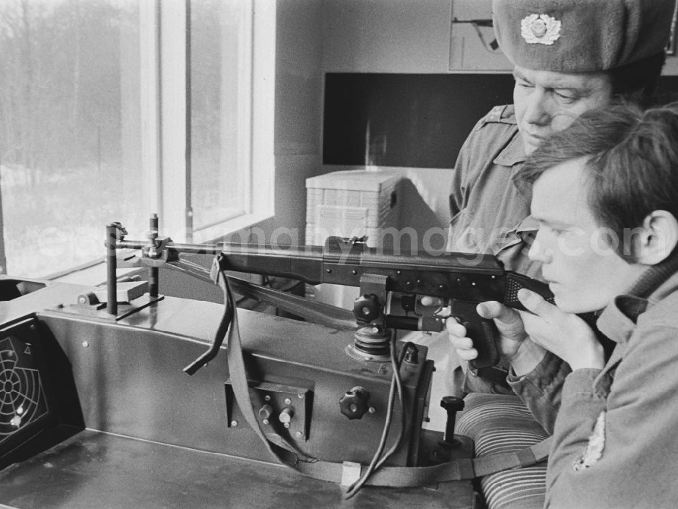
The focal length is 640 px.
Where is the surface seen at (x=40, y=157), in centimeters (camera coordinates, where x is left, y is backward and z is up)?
(99, -211, 32)

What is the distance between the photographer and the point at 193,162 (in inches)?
122

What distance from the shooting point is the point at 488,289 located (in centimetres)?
106

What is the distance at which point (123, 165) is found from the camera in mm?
2609

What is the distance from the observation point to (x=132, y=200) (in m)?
2.69

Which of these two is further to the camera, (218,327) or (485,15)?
(485,15)

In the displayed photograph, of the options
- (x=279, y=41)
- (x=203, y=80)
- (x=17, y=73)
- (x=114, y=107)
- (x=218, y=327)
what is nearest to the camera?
(x=218, y=327)

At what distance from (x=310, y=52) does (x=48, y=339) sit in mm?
3696

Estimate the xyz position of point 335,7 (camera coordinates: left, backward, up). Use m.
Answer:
(0.03, -4.71, 1.81)

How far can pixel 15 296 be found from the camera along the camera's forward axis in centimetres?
135

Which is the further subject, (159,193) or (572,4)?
(159,193)

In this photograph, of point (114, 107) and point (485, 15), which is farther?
point (485, 15)

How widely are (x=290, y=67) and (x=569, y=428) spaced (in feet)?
11.6

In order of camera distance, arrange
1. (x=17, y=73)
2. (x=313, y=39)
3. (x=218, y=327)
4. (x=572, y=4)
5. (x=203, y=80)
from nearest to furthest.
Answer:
(x=218, y=327) → (x=572, y=4) → (x=17, y=73) → (x=203, y=80) → (x=313, y=39)

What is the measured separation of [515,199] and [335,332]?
624 millimetres

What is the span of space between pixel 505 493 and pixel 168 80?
2372mm

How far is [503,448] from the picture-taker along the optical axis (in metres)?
1.12

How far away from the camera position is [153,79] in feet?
8.99

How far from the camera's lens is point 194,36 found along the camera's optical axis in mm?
3030

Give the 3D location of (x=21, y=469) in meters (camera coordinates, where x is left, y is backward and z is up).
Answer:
(0.51, -1.01, -0.34)

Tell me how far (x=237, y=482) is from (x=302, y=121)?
362 cm

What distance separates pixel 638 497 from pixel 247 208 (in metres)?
3.30

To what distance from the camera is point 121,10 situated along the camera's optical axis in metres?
2.51
